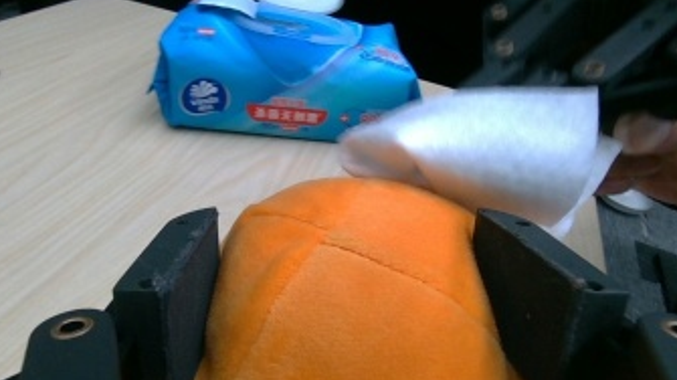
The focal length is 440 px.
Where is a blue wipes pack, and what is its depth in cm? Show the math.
Pixel: (273, 69)
Edges: (161, 52), (417, 76)
Apparent size = sqrt((417 - 161)^2 + (76 - 52)^2) = 257 px
Physical size ≈ 18.5 cm
Depth = focal length * physical size / apparent size = 440 * 18.5 / 257 = 31.7 cm
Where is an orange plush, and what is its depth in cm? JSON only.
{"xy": [356, 364], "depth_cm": 7.2}
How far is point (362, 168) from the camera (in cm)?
10.4
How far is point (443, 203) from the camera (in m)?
0.11
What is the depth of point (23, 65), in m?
0.39
